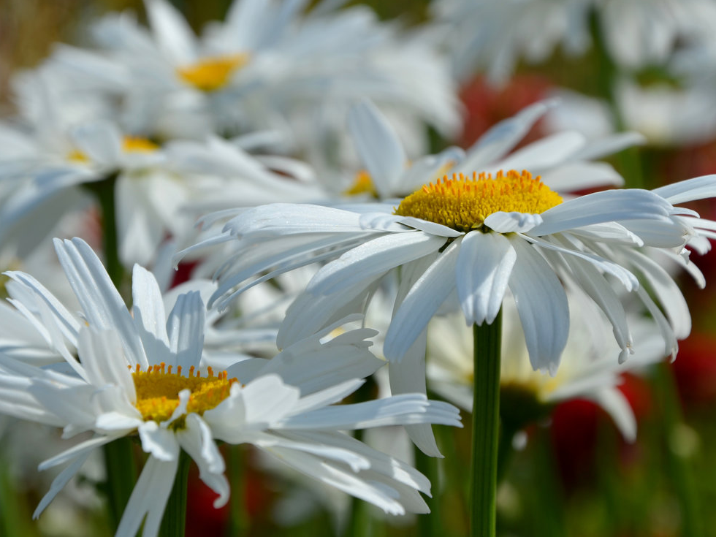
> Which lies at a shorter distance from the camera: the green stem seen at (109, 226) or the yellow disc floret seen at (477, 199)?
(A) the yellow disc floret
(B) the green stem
(A)
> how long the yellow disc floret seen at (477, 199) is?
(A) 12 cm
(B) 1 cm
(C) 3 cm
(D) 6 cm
(C)
